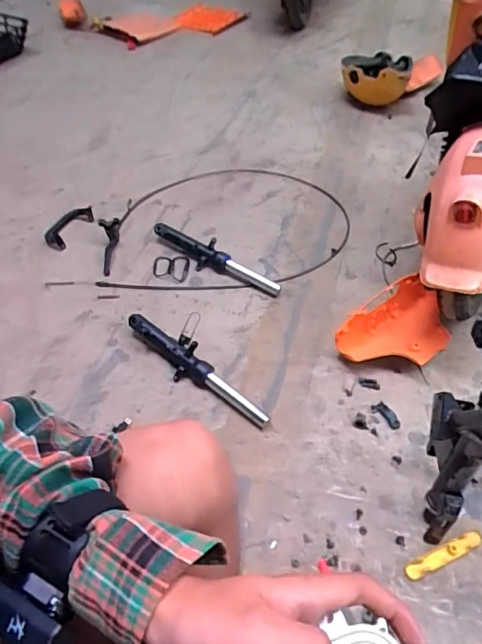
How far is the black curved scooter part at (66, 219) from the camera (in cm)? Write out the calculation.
Edges: (49, 246), (90, 206)
Actual size ≈ 14.1 cm
Size in pixels = √((90 - 49)² + (246 - 206)²) = 57 px
Focal length ≈ 490 px
Distance = focal length · actual size / size in pixels = 490 · 14.1 / 57 = 121.2 cm
